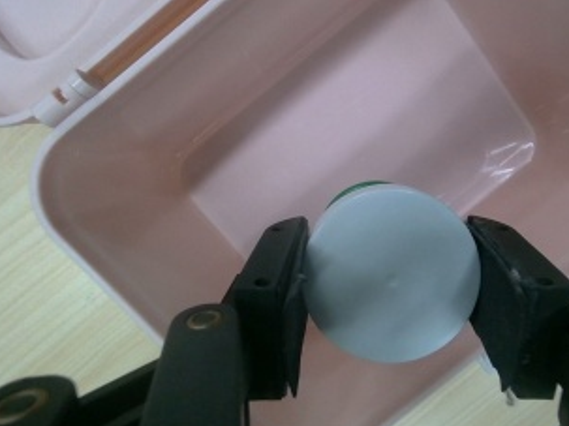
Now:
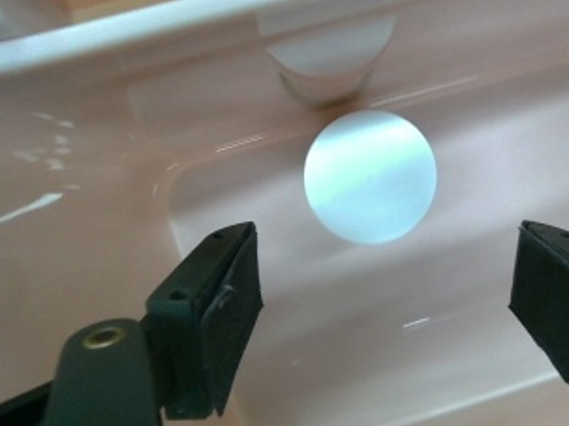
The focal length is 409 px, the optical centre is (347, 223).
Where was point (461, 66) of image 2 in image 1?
[327, 20]
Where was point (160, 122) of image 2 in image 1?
[155, 138]
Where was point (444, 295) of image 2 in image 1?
[383, 177]
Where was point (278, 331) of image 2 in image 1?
hidden
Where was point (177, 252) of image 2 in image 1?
[200, 216]
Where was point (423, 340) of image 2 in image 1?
hidden
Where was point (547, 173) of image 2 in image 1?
[417, 66]
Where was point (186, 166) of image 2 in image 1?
[182, 159]
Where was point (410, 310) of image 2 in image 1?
hidden
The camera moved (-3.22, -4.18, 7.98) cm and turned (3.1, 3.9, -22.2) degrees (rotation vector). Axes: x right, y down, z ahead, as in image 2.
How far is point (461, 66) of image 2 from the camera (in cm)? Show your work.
In image 1: (327, 20)
Lens distortion: small
Corrected for the turn = (327, 20) rotated by (-3.1, -3.9, 22.2) degrees = (373, 49)
Parallax in x = 373 - 461 = -88 px
Pixels from centre = 373 - 347 = 26 px
Depth = (focal length × move right - pixels from centre × move ahead) / parallax = (409 × (-3.22) - 26 × 7.98) / (-88) = (-1316.98 - 207.48) / (-88) = -1524.46 / (-88) = 17.3 cm
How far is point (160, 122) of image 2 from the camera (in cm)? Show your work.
In image 1: (155, 138)
Lens distortion: small
Corrected for the turn = (155, 138) rotated by (-3.1, -3.9, 22.2) degrees = (167, 86)
Parallax in y = 86 - 122 = -36 px
Pixels from centre = 86 - 223 = -137 px
Depth = (focal length × move down - pixels from centre × move ahead) / parallax = (409 × (-4.18) - (-137) × 7.98) / (-36) = (-1709.62 - (-1093.26)) / (-36) = -616.36 / (-36) = 17.1 cm
